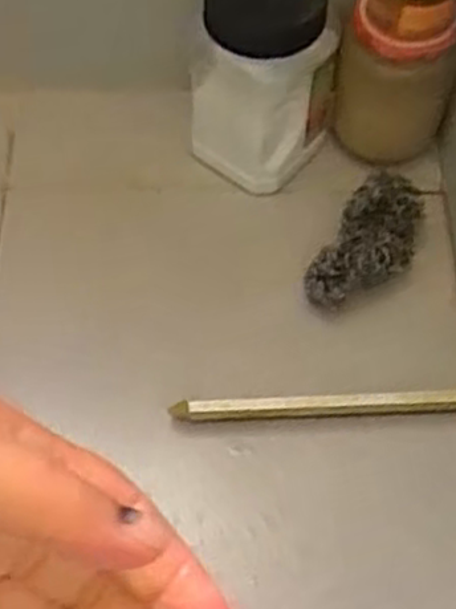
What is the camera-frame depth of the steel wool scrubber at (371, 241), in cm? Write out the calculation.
Edges: (404, 176), (324, 312)
Actual size parallel to the image plane ≈ 12.8 cm
Apparent size = √((404 - 324)² + (312 - 176)²) = 158 px
Focal length ≈ 930 px
Distance = focal length · actual size / apparent size = 930 · 12.8 / 158 = 75.3 cm
